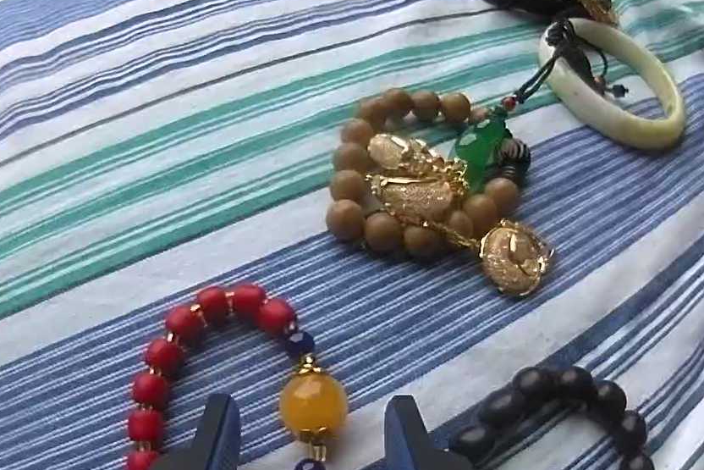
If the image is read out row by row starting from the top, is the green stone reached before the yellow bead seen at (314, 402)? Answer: yes
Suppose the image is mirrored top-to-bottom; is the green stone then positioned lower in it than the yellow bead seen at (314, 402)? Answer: yes
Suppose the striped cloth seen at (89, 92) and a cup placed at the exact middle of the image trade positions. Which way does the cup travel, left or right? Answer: left
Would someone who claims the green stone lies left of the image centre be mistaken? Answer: yes
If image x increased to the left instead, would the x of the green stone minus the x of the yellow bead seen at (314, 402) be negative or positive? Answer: negative
